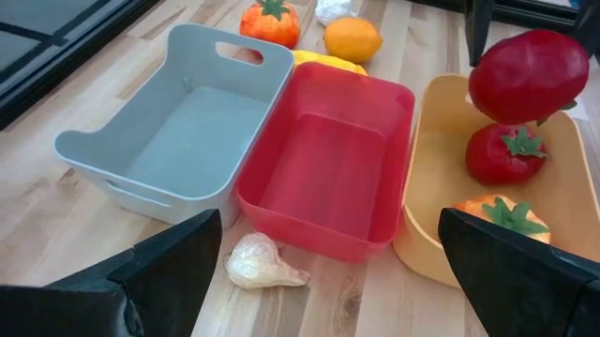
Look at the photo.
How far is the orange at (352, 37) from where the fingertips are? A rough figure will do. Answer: roughly 35 centimetres
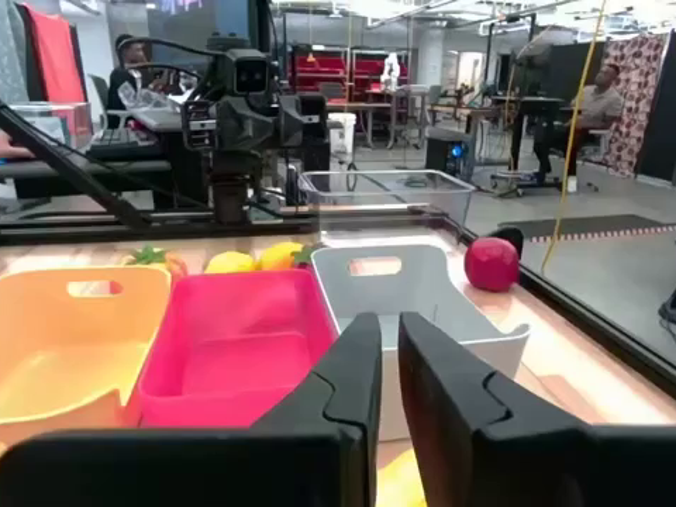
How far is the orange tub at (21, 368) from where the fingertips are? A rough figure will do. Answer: roughly 40 centimetres
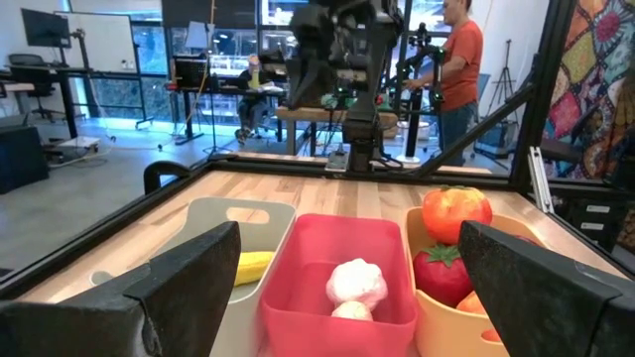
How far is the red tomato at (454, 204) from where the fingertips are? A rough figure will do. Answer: roughly 27 centimetres
